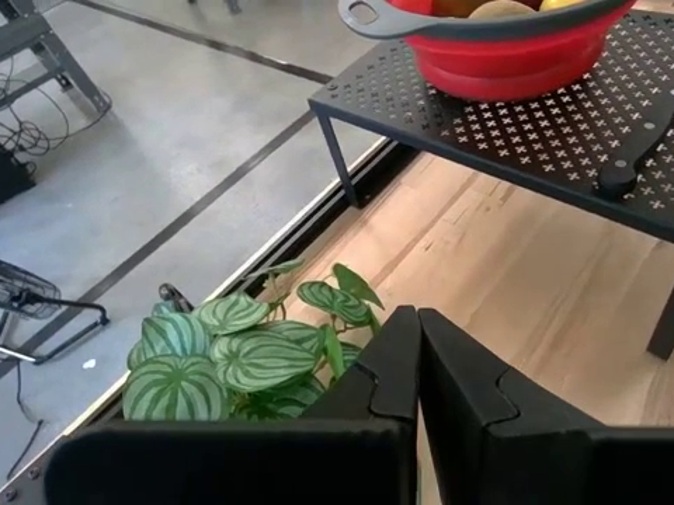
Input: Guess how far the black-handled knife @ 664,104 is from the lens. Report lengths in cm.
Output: approx. 27.1 cm
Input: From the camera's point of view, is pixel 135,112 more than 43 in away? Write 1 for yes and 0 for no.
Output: 1
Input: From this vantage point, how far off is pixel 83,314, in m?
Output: approx. 1.754 m
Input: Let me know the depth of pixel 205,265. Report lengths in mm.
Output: approx. 1761 mm
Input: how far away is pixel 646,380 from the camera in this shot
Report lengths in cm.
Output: approx. 30.6 cm
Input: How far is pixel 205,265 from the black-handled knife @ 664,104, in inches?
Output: approx. 65.1 in
